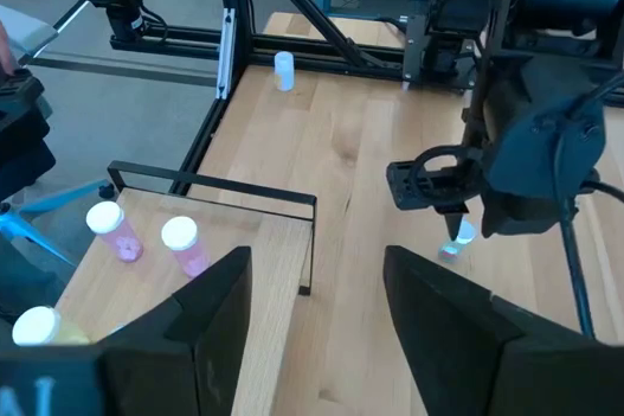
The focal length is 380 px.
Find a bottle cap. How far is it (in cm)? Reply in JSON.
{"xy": [180, 228], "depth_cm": 29.0}
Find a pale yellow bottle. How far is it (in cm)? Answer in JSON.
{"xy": [43, 328], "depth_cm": 24.8}
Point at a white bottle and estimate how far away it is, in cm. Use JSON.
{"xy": [284, 58], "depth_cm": 65.3}
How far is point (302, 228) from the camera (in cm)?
35.7
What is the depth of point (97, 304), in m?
0.320
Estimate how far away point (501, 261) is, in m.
0.486
